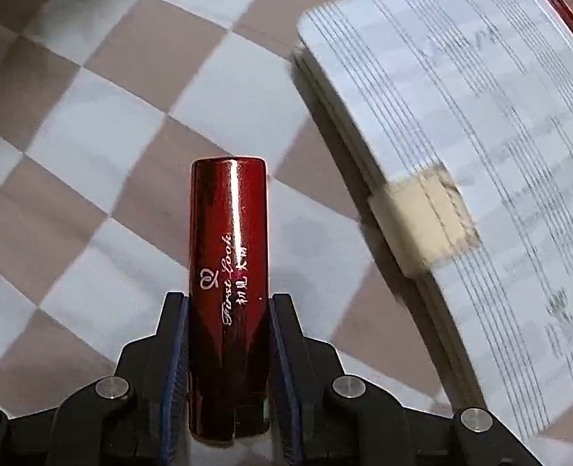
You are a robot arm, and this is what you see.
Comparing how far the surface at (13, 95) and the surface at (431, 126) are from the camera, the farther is the surface at (13, 95).
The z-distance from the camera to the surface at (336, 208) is 0.130 meters.
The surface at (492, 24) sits 0.120 meters from the camera.
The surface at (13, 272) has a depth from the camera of 0.124 meters.
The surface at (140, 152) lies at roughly 0.132 meters from the camera.
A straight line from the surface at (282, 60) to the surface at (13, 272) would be 0.120 meters long.
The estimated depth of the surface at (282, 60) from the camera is 0.138 meters.
